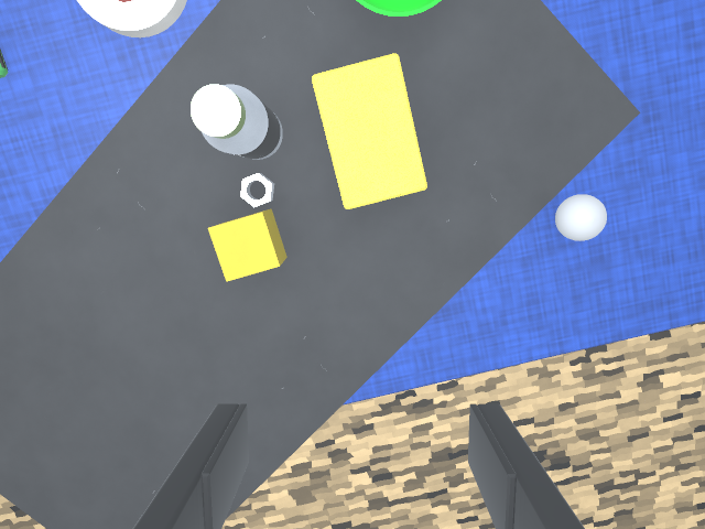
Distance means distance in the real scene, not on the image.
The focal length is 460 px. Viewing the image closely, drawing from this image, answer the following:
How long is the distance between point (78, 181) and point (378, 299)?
28.5cm

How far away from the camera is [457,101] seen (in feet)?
1.288

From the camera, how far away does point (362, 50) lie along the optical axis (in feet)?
1.261

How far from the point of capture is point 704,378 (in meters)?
1.272

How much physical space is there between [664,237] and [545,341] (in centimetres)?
14.1

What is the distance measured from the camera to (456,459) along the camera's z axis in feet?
4.284

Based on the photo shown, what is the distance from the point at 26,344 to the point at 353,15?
1.365ft

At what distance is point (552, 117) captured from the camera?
39.6 cm

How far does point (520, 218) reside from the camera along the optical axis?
411 mm

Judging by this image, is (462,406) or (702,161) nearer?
(702,161)

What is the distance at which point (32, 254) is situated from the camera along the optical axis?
16.20 inches

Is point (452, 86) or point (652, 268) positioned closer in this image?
point (452, 86)

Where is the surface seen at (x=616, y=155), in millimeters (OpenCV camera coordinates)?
(232, -96, 403)

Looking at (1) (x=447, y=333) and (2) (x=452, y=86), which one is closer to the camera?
(2) (x=452, y=86)

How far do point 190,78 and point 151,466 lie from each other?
36.7 centimetres

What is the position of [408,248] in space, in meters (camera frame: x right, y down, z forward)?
(0.050, -0.014, 0.415)

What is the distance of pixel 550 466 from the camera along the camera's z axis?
4.311 ft
